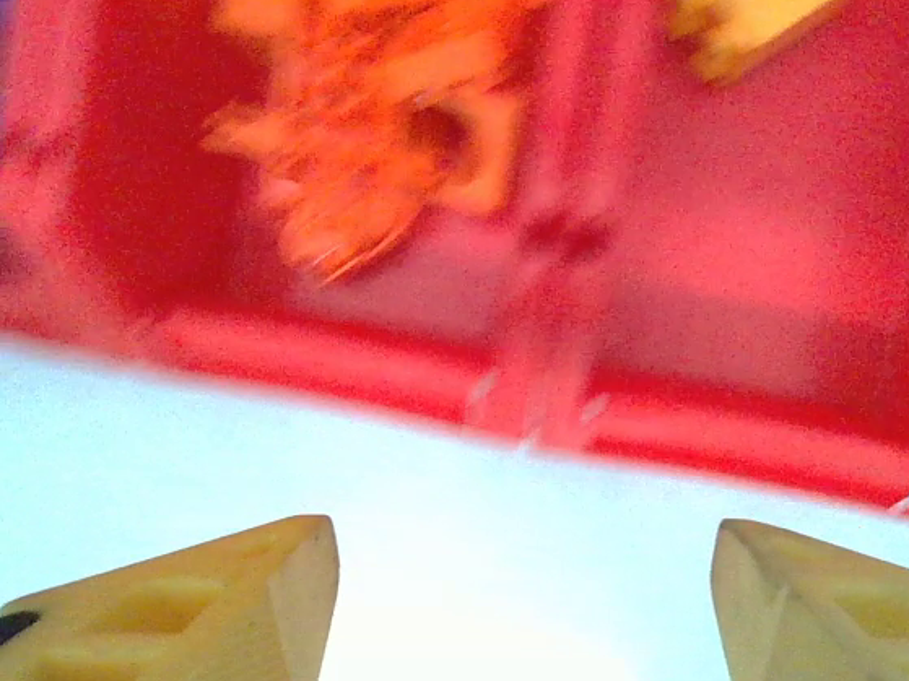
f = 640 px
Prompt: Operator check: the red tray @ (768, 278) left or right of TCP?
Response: Right.

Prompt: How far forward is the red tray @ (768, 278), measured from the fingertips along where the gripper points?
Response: ~12.0 cm.

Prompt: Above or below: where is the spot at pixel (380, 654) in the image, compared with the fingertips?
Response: Below.

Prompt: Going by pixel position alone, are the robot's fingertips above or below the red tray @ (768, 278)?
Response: Below.

